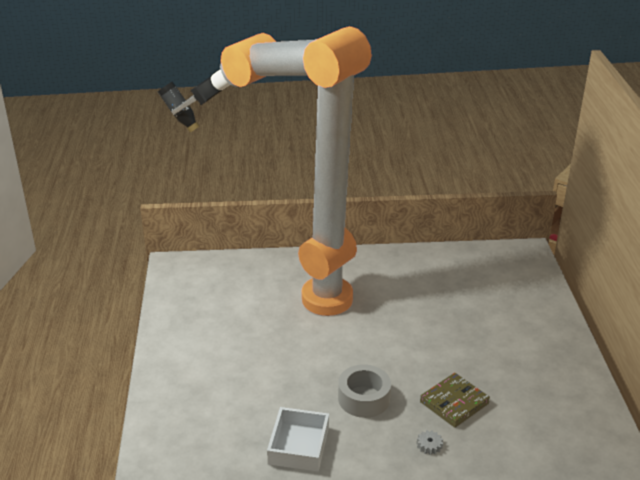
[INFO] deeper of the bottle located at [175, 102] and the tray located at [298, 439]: the bottle
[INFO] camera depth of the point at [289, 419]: 1.86 m
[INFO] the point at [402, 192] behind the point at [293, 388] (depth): 1.93 m
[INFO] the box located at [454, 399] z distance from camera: 1.90 m
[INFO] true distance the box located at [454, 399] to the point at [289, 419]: 0.35 m
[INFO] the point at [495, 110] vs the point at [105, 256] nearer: the point at [105, 256]
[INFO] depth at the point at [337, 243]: 2.07 m
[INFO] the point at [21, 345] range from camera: 3.05 m
